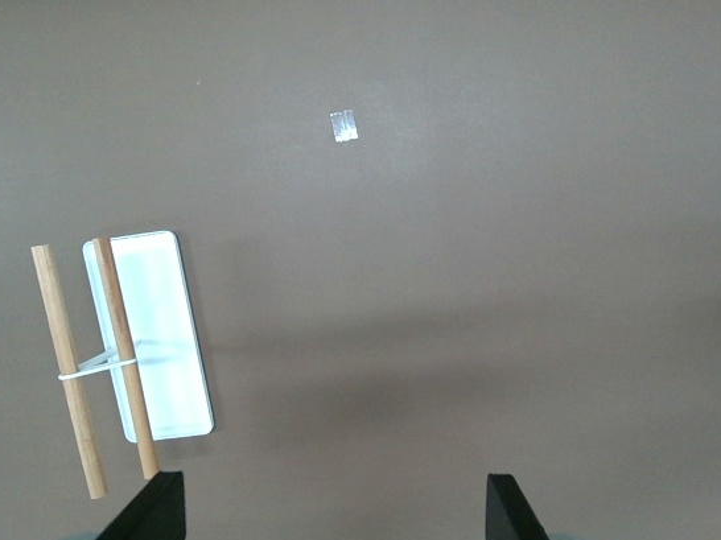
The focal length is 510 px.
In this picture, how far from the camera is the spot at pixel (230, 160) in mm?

557 millimetres.

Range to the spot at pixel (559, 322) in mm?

557 millimetres.

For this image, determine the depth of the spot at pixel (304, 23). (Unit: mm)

536 millimetres.

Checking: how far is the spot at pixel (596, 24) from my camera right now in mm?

520 millimetres.

